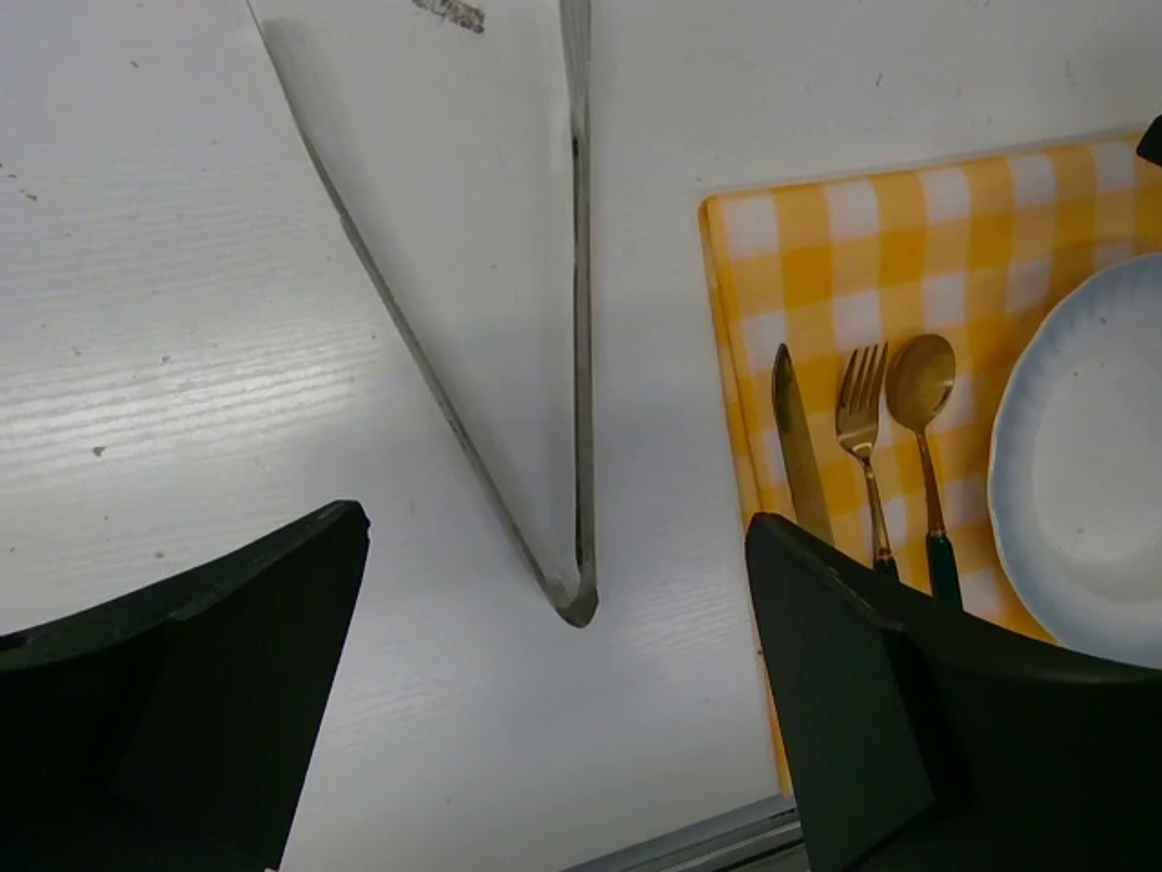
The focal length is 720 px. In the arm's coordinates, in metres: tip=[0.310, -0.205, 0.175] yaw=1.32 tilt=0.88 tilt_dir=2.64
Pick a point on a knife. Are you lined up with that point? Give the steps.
Knife: at (808, 500)
Where the gripper would land if lowered vertically: (463, 466)
Error right in the image ~ 0.163 m
Error up in the image ~ -0.018 m
Image right, in the arm's axes = (cos(yaw), sin(yaw)) = (cos(1.32), sin(1.32)) = (0.248, 0.969)
Image up, in the arm's axes = (-sin(yaw), cos(yaw)) = (-0.969, 0.248)
Move = error right * image right + error up * image up = 0.163 * (0.248, 0.969) + (-0.018) * (-0.969, 0.248) = (0.058, 0.153) m
Goal = tip + move = (0.310, -0.205) + (0.058, 0.153) = (0.368, -0.052) m
Length of the move = sqrt(0.058**2 + 0.153**2) = 0.164 m
Lined up (within 0.02 m)? 0.164 >= 0.02, so no
